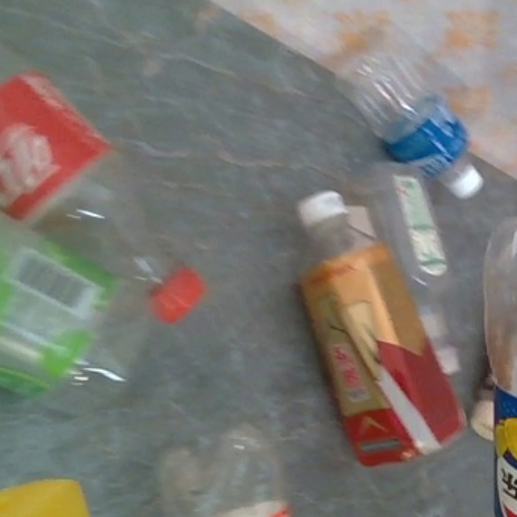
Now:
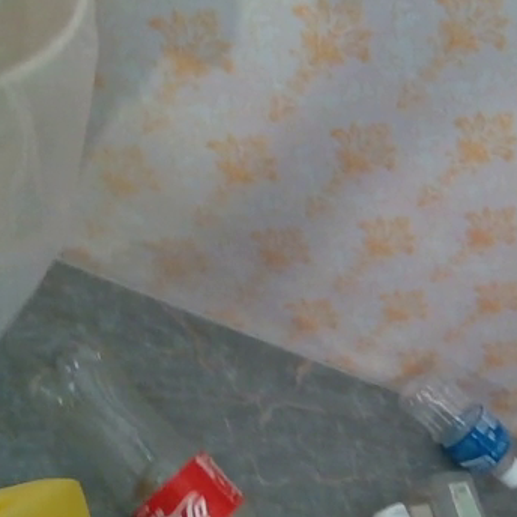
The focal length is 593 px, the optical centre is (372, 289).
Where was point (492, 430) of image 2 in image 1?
[449, 124]
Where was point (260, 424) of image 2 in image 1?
[144, 76]
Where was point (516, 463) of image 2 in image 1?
[470, 170]
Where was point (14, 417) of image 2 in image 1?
out of view
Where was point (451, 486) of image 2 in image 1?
[397, 178]
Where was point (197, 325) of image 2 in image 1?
out of view
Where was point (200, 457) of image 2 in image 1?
[32, 78]
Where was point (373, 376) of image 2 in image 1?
[303, 45]
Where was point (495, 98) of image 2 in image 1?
out of view
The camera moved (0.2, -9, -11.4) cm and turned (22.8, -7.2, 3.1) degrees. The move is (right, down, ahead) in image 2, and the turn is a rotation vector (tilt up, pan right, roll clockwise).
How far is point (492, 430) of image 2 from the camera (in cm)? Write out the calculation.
Match in image 1: (449, 124)
Lens distortion: small
Without the rotation = (449, 124) rotated by (-22.8, 7.2, -3.1) degrees = (521, 358)
Disparity in y = 358 - 430 = -72 px
Pixels from centre = 358 - 289 = 69 px
Depth = (focal length × move down - pixels from centre × move ahead) / disparity = (593 × (-9) - 69 × (-11.4)) / (-72) = (-5337 - (-786.6)) / (-72) = -4550.4 / (-72) = 63.2 cm
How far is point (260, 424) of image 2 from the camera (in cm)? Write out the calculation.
Match in image 1: (144, 76)
Lens distortion: small
Without the rotation = (144, 76) rotated by (-22.8, 7.2, -3.1) degrees = (232, 333)
Disparity in y = 333 - 424 = -91 px
Pixels from centre = 333 - 289 = 44 px
Depth = (focal length × move down - pixels from centre × move ahead) / disparity = (593 × (-9) - 44 × (-11.4)) / (-91) = (-5337 - (-501.6)) / (-91) = -4835.4 / (-91) = 53.1 cm
